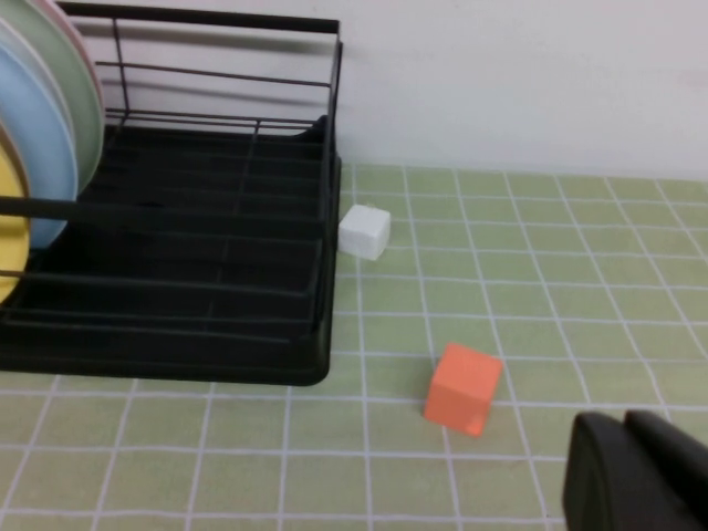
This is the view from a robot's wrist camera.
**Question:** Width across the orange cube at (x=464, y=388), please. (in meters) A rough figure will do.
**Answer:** Looks like 0.04 m.

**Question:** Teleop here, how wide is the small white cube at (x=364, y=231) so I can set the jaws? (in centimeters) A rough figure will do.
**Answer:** 5 cm

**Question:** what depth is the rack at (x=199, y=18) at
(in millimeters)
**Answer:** 621 mm.

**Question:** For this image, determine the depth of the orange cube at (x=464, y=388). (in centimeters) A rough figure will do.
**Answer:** The camera is 41 cm from the orange cube at (x=464, y=388).

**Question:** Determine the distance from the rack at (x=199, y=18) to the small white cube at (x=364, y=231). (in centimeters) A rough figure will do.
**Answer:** They're about 26 cm apart.

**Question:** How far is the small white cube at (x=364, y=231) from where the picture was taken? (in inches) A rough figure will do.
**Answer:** I'd estimate 22 in.

